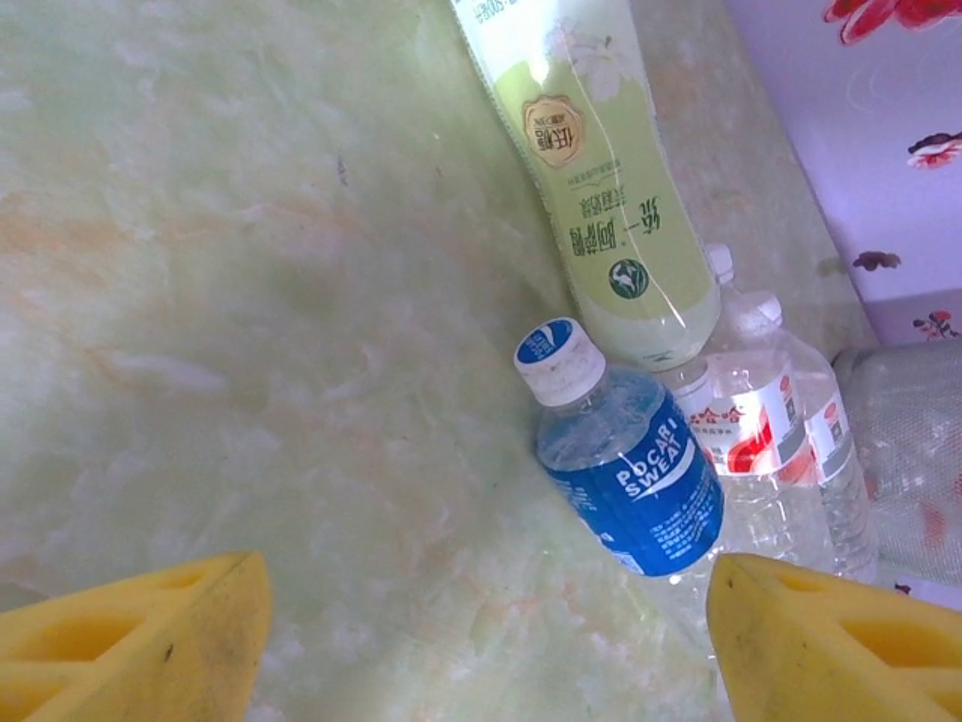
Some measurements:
How far forward is the blue-capped bottle at (620, 450), measured from the fingertips along where the gripper points?
Answer:
11.0 cm.
From the jaws, how far left or right is the blue-capped bottle at (620, 450)?
Answer:
4.9 cm to the right.
